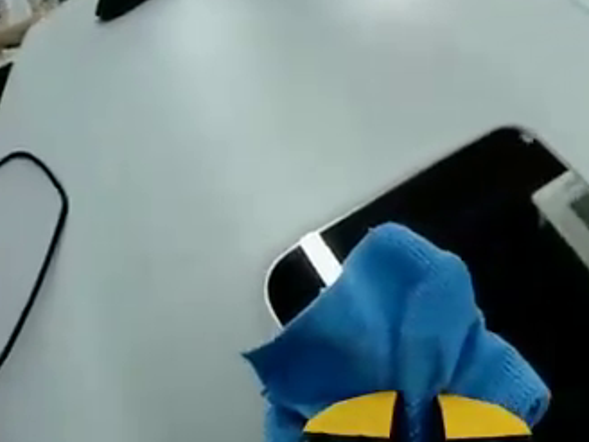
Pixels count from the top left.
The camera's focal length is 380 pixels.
### Say whether point (232,78) is located less than 10 centimetres from the camera that shot this. Return a boolean.
False

### If you measured straight from point (232,78) to point (96,185) with a ruler, what would you get in centimetres? No need to be exact. Say it as you would aloud.
Eleven centimetres.

### From point (419,333), how far is point (123,212) in centimetres? No need to be exact. Say it as you would aloud.
Sixteen centimetres.

### In this image, is point (440,417) over 20 centimetres away from the camera? Return a boolean.
False

### Which one is more in the foreground, point (419,333) or point (474,99)?
Point (419,333).

### For this image, determine the depth of point (123,212). Give it in centimetres. No need to be exact. Say it as you would aloud.
Nineteen centimetres.

### Checking: how far is point (358,284) from my camera right now in centimetres? No need to be exact. Say it as you would aloud.
Twelve centimetres.

### what is distance of point (96,185) to the camera
Give it in centimetres. No need to be exact. Say it as you would aloud.
Twenty-one centimetres.

